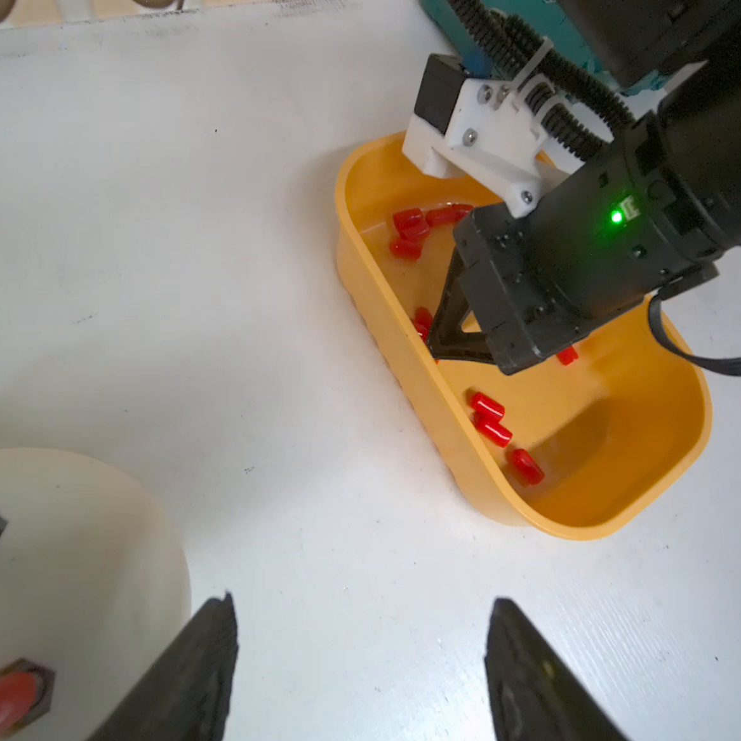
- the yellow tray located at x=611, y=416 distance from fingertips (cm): 27.2
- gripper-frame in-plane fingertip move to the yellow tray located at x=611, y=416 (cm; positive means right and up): 17.7, -7.0
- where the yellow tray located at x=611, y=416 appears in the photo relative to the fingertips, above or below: above
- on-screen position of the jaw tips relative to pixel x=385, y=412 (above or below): below
